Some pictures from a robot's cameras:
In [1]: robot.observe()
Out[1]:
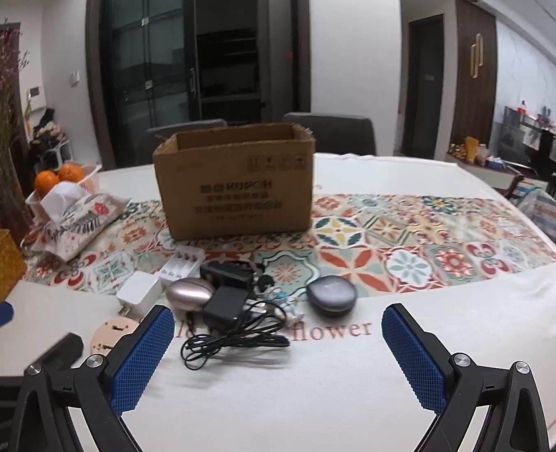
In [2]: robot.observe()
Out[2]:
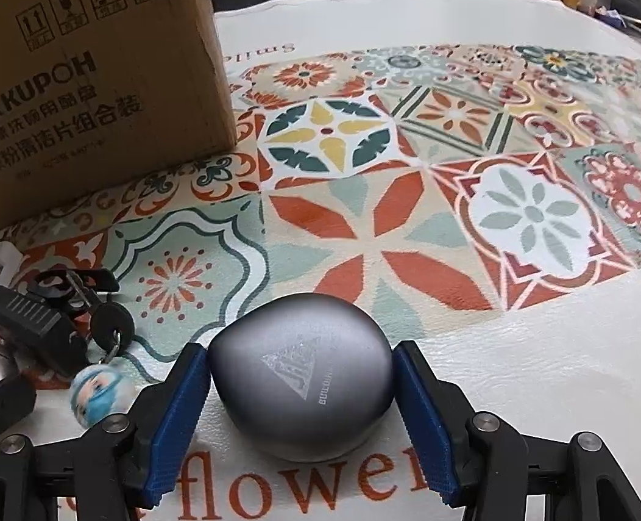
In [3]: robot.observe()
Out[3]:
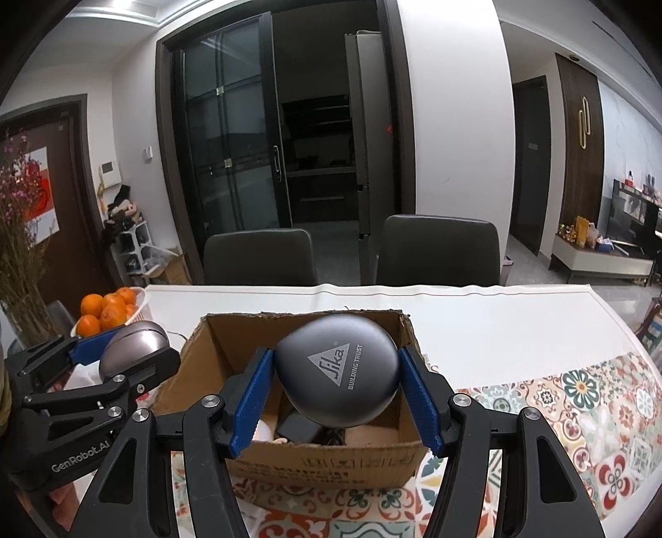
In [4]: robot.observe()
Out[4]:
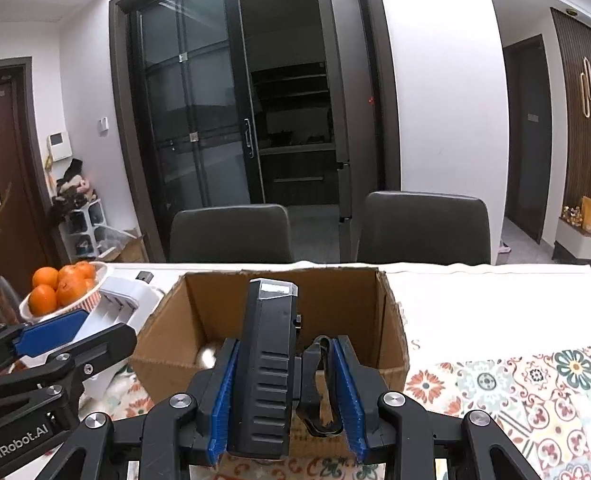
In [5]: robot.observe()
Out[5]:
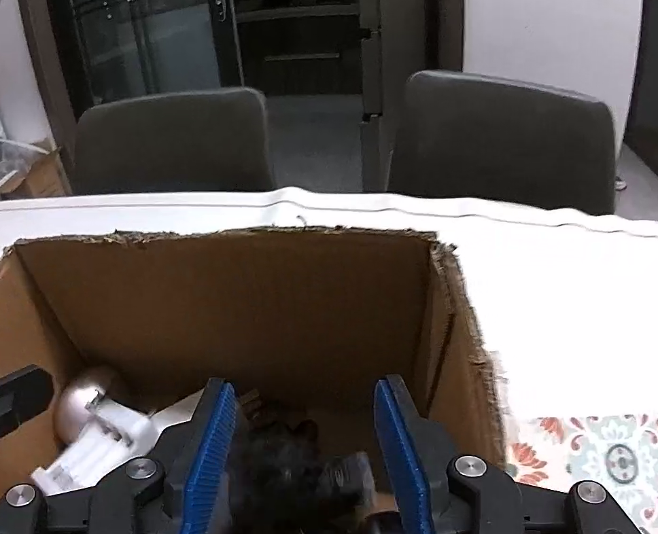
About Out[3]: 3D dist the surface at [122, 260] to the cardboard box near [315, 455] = 210.5cm
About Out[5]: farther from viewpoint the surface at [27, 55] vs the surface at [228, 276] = The surface at [27, 55]
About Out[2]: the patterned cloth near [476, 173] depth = 19.3cm
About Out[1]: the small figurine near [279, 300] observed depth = 26.3cm
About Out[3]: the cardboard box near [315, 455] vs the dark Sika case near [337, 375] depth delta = 4.9cm
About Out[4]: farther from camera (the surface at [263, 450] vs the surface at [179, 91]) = The surface at [179, 91]
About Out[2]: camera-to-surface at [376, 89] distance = 26.1cm
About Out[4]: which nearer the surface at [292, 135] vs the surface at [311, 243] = The surface at [311, 243]
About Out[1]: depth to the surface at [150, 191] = 58.2cm
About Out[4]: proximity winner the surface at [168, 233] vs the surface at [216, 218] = The surface at [216, 218]
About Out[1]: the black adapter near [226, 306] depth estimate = 24.9cm
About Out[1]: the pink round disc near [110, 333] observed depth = 20.3cm
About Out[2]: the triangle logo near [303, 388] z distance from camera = 9.7cm
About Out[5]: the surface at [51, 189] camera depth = 146.1cm
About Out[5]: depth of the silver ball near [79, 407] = 21.5cm
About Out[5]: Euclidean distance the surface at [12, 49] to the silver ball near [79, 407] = 174.5cm
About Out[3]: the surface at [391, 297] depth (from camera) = 54.7cm
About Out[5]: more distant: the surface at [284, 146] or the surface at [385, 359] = The surface at [284, 146]
